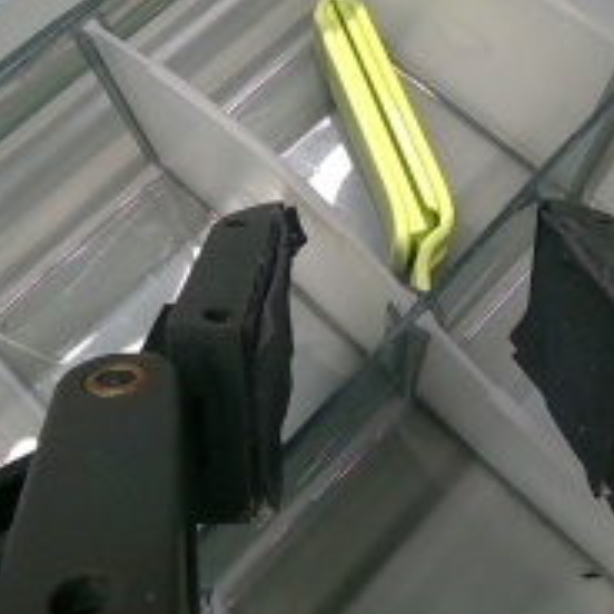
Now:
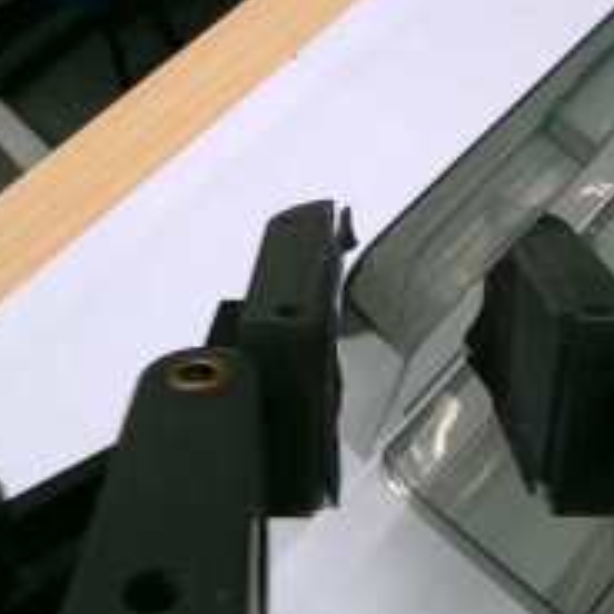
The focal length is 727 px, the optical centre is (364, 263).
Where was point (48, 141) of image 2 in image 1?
out of view
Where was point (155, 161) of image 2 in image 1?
out of view
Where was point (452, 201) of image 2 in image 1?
moved
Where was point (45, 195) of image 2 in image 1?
out of view
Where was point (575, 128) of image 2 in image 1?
moved
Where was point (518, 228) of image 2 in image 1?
moved
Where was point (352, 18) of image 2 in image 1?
out of view
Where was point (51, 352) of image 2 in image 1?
out of view
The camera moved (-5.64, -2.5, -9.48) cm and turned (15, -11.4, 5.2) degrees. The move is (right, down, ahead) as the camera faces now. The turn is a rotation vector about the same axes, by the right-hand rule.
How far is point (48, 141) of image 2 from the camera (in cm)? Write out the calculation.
Same point in image 1: out of view, so can't triangulate
Depth ~ 150.1 cm
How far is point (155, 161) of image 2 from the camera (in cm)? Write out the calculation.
Same point in image 1: out of view, so can't triangulate
Depth ~ 39.1 cm
